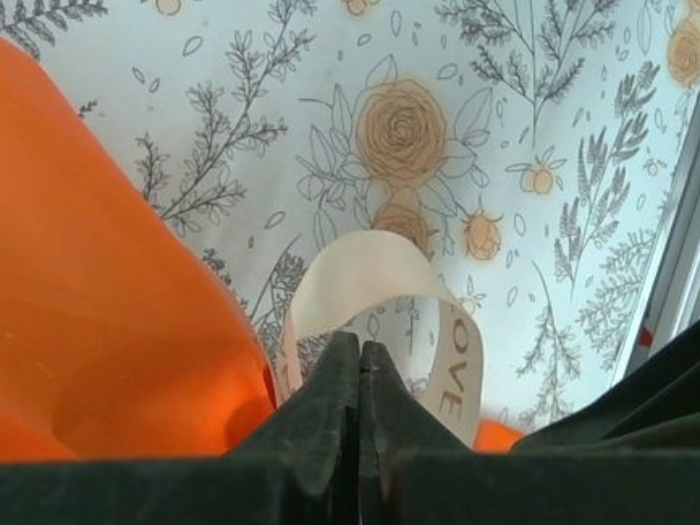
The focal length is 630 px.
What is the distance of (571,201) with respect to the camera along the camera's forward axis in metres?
0.280

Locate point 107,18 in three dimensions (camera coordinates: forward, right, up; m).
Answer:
(0.192, -0.074, 0.074)

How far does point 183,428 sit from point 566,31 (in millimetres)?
219

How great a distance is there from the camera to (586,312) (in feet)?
0.962

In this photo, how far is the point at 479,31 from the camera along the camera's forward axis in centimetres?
24.8

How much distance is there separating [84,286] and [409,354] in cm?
14.1

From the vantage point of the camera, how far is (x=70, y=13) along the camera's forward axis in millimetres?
188

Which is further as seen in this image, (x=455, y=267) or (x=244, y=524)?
(x=455, y=267)

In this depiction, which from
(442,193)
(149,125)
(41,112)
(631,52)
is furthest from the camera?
(631,52)

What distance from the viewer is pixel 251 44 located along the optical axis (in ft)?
0.694

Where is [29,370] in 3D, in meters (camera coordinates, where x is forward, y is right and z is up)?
(0.146, -0.074, -0.025)

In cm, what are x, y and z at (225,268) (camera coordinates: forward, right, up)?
(21.8, -4.3, -0.2)

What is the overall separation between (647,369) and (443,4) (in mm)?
150

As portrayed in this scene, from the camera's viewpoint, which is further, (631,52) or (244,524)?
(631,52)

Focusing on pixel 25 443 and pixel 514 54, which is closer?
pixel 25 443

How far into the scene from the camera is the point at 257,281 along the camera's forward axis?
8.81 inches

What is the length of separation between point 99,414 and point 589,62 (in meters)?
0.238

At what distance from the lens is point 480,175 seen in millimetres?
258

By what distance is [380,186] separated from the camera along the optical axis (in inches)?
9.41

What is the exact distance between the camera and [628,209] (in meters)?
0.296

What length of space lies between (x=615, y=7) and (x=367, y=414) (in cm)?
25.2

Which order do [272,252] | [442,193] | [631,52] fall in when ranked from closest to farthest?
1. [272,252]
2. [442,193]
3. [631,52]

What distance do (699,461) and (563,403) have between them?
0.916 ft
